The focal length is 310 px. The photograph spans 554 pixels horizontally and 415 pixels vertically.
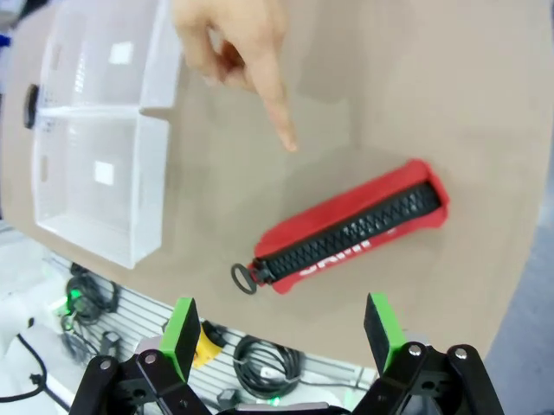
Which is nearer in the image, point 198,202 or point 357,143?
point 357,143

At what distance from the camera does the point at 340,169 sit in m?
0.35

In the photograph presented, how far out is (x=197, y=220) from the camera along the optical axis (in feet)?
1.42

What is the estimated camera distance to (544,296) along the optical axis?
3.303 ft

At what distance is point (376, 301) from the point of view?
0.12 m

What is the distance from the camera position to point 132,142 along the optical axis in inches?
17.60

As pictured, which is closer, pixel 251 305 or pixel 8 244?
pixel 251 305

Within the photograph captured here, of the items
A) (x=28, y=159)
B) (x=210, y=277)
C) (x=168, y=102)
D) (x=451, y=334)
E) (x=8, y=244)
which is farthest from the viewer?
(x=8, y=244)

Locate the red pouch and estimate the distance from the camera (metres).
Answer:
(351, 229), 0.262 metres

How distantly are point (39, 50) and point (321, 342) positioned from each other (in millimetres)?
854

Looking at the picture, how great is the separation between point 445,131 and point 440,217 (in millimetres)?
110

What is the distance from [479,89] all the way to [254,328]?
43.0 centimetres

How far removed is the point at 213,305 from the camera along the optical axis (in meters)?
0.45

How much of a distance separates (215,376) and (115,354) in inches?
13.62

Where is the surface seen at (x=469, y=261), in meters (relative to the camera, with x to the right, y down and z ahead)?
(0.227, 0.057, 0.320)

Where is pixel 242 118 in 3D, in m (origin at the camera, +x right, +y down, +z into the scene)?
(-0.043, -0.120, 0.382)

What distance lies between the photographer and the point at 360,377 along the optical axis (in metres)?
0.54

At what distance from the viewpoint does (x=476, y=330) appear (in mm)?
330
